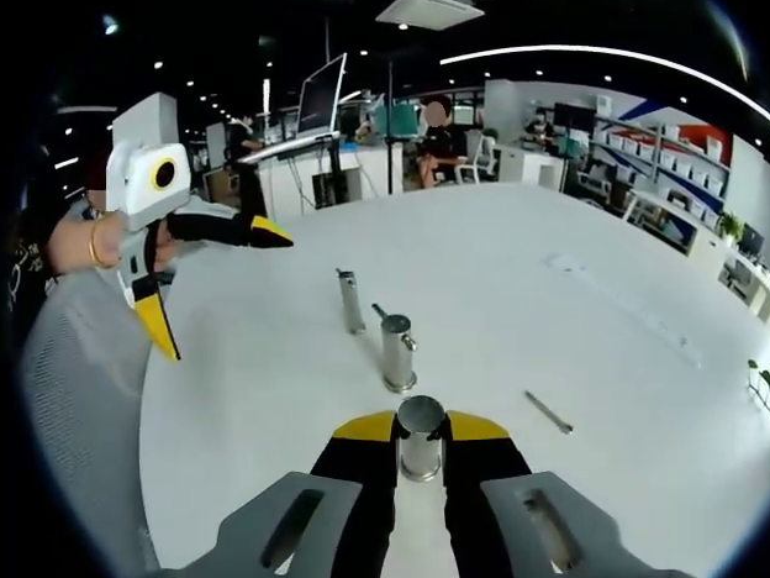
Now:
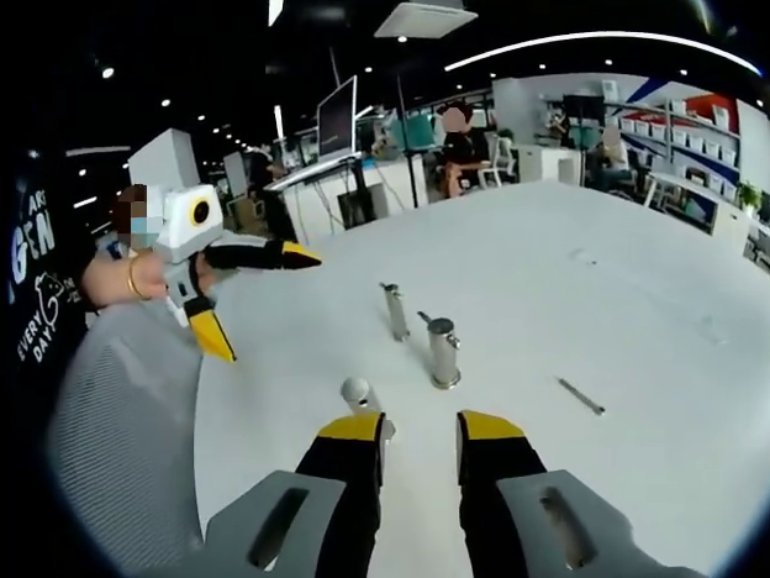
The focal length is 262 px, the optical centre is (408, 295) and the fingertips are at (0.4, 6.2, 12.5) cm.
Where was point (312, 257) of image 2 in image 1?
[283, 237]
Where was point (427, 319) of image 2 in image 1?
[382, 314]
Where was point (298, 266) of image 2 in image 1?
[266, 245]
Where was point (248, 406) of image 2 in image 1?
[199, 398]
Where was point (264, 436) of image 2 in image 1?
[214, 432]
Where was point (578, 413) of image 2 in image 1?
[544, 429]
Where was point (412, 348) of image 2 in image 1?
[365, 345]
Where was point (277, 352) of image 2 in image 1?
[231, 340]
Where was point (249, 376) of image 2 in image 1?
[200, 364]
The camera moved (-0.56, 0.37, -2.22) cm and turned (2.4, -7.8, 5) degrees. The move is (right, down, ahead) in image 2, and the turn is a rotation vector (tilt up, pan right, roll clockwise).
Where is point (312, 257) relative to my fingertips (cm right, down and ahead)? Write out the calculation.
Match in image 1: (283, 237)
Lens distortion: small
Without the rotation = (283, 237) rotated by (-2.4, 7.8, -5) degrees = (321, 260)
Parallax in x = 321 - 312 = 9 px, too small to triangulate
Depth ≈ 27.3 cm
Right of the camera ≈ -10.6 cm
Down from the camera ≈ -4.2 cm
Offset = (right, down, depth) - fingertips = (-10.6, -4.2, 27.3) - (0.4, 6.2, 12.5) = (-11.0, -10.4, 14.8) cm
Would closing now pinch that exact spot? no
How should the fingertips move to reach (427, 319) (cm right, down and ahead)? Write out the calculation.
Match in image 1: (382, 314)
Lens distortion: small
Without the rotation = (382, 314) rotated by (-2.4, 7.8, -5) degrees = (420, 326)
Parallax in x = 420 - 427 = -7 px, too small to triangulate
Depth ≈ 20.4 cm
Right of the camera = (x - centre x) × depth / focal length = (427 - 408) × 20.4 / 262 = 1.5 cm
Down from the camera = (y - centre y) × depth / focal length = (319 - 295) × 20.4 / 262 = 1.9 cm
Offset = (right, down, depth) - fingertips = (1.5, 1.9, 20.4) - (0.4, 6.2, 12.5) = (1.1, -4.3, 7.9) cm
Would closing now pinch that exact spot? no
